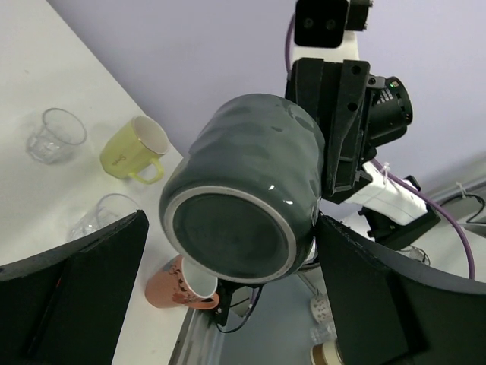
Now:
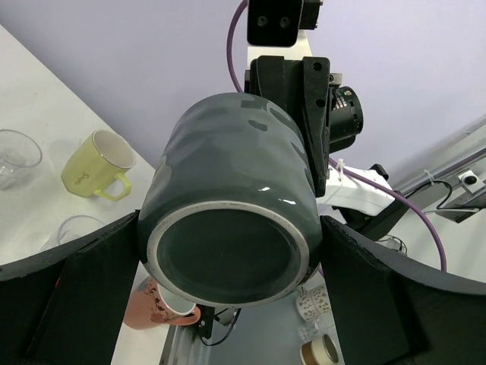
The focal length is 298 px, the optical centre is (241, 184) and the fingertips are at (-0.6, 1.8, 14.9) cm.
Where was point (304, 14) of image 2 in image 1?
[351, 16]
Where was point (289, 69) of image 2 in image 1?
[330, 71]
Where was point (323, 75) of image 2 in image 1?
[361, 79]
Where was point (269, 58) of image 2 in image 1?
[310, 60]
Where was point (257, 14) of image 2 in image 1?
[304, 16]
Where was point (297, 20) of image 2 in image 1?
[343, 22]
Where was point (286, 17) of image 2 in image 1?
[333, 20]
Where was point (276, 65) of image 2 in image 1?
[314, 67]
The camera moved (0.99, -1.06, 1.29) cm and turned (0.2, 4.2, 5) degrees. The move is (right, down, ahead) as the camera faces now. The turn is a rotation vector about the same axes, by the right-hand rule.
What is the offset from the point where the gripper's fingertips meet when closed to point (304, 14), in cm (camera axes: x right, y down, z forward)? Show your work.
Match in image 1: (351, 16)
Lens distortion: small
Corrected for the turn = (351, 16) rotated by (-0.2, -4.2, -5) degrees = (312, 13)
Shift in x = 312 - 304 = 8 px, too small to triangulate
Depth by eye ~ 23.8 cm
Right of the camera = (x - centre x) * depth / focal length = (304 - 241) * 23.8 / 298 = 5.0 cm
Down from the camera = (y - centre y) * depth / focal length = (14 - 184) * 23.8 / 298 = -13.6 cm
From the fingertips = (right, down, depth) - fingertips = (5.0, -13.6, 23.8) - (-0.6, 1.8, 14.9) = (5.6, -15.4, 8.9) cm
Would the fingertips close on that exact spot? no
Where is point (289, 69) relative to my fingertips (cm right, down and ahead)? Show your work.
Match in image 1: (330, 71)
Lens distortion: small
Corrected for the turn = (330, 71) rotated by (-0.2, -4.2, -5) degrees = (297, 68)
Shift in x = 297 - 289 = 8 px, too small to triangulate
Depth by eye ~ 22.6 cm
Right of the camera = (x - centre x) * depth / focal length = (289 - 241) * 22.6 / 298 = 3.6 cm
Down from the camera = (y - centre y) * depth / focal length = (69 - 184) * 22.6 / 298 = -8.7 cm
From the fingertips = (right, down, depth) - fingertips = (3.6, -8.7, 22.6) - (-0.6, 1.8, 14.9) = (4.2, -10.5, 7.7) cm
Would the fingertips close on that exact spot? no
